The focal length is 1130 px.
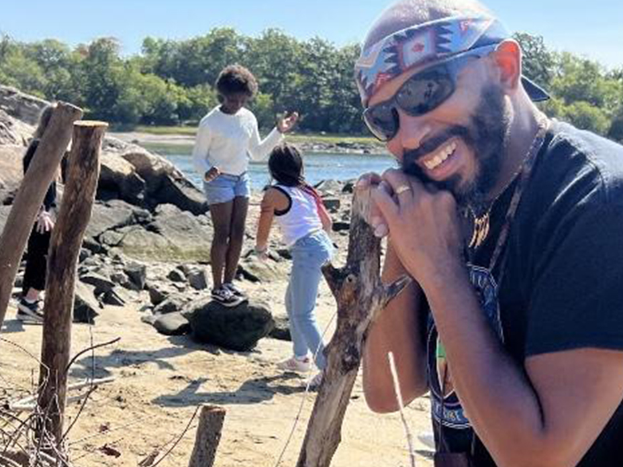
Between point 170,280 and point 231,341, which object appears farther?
point 170,280

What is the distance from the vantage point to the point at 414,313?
2.47 m

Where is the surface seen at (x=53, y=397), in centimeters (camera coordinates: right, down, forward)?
(-89, 56, 386)

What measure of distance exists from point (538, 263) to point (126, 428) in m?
4.60

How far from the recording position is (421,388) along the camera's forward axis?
99.1 inches

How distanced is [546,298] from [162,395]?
5567 mm

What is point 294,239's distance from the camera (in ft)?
24.1

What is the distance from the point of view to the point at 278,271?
14503 mm

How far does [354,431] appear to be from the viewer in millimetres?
6796

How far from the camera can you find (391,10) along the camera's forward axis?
2.28 metres

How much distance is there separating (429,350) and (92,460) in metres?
3.50

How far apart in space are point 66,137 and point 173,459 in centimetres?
203

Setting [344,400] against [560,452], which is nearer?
[560,452]

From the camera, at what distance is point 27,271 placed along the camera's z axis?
28.9ft

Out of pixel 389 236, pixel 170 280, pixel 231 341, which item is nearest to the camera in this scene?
pixel 389 236

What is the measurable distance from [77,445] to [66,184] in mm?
1579

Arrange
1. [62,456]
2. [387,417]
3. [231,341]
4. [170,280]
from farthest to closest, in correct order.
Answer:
[170,280]
[231,341]
[387,417]
[62,456]

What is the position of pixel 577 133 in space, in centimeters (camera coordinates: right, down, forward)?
(48, -18, 205)

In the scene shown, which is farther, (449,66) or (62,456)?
(62,456)

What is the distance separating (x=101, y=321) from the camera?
9.56 m

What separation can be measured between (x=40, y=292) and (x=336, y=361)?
6.96m

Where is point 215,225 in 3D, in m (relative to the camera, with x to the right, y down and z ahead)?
(-0.78, -0.06, 9.22)

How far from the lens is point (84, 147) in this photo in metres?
4.48
